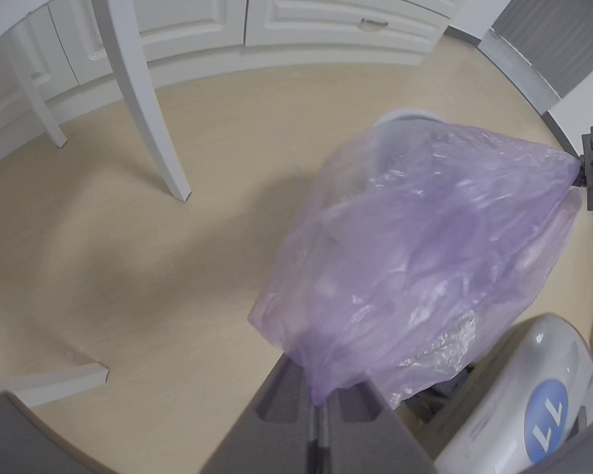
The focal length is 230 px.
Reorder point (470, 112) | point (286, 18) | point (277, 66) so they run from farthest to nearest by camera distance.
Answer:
point (470, 112) → point (277, 66) → point (286, 18)

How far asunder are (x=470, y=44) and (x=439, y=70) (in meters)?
1.362

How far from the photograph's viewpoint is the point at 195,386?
0.294m

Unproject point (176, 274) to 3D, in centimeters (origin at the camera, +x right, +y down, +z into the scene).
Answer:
(-19.3, 6.2, 34.5)

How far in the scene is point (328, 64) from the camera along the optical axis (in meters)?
0.609

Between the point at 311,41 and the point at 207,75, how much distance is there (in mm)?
302

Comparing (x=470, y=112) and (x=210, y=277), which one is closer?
(x=210, y=277)

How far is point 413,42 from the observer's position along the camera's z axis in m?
0.599

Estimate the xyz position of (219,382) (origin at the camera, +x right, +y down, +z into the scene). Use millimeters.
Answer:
(-116, 216, 303)

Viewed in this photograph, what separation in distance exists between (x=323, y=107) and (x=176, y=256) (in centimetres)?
48.5

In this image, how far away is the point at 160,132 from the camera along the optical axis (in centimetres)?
24.0

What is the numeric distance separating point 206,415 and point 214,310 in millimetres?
163

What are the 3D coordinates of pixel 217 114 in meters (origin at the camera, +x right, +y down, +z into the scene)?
(-0.185, -0.273, 0.462)

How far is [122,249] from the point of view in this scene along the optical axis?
339 mm

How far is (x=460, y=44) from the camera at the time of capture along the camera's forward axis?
3.850 feet

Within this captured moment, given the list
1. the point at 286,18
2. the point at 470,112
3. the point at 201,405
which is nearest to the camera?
the point at 201,405

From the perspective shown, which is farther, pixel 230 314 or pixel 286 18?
pixel 286 18

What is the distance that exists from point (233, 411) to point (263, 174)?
410mm

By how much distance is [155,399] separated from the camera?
0.274 metres

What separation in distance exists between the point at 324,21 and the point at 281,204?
0.518 meters

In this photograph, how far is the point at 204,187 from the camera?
40.1cm

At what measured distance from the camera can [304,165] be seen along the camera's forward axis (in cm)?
45.8
